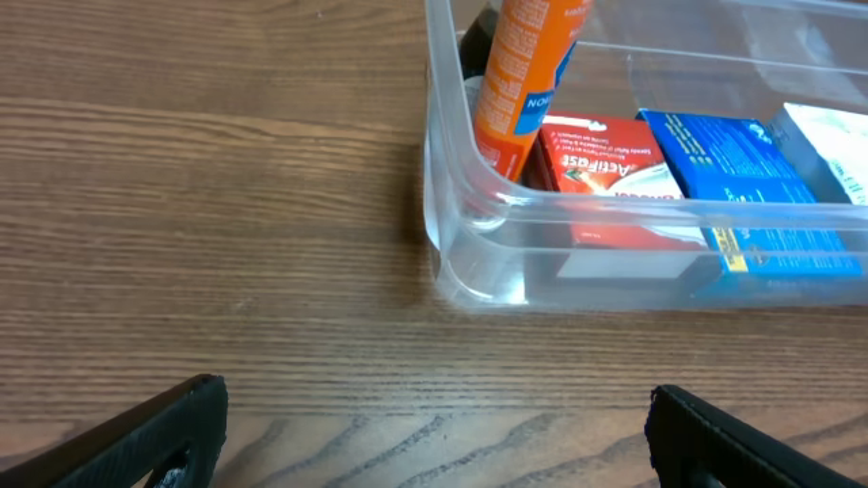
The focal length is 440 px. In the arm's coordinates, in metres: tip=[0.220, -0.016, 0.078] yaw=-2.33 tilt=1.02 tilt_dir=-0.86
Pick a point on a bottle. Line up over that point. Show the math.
Bottle: pixel (529, 68)
Going straight down, the gripper lands at: (394, 453)
Gap right in the image: about 0.032 m
Gap up in the image: about 0.116 m
Image right, in the arm's axes = (cos(yaw), sin(yaw)) = (cos(-2.33), sin(-2.33)) = (-0.688, -0.725)
Image up, in the arm's axes = (-sin(yaw), cos(yaw)) = (0.725, -0.688)
Move = gap right * image right + gap up * image up = 0.032 * (-0.688, -0.725) + 0.116 * (0.725, -0.688) = (0.062, -0.103) m
New position = tip + move = (0.220, -0.016) + (0.062, -0.103) = (0.282, -0.119) m
Distance to move = sqrt(0.062^2 + (-0.103)^2) = 0.120 m
Lined up to begin with (within 0.02 m)? 0.120 >= 0.02, so no
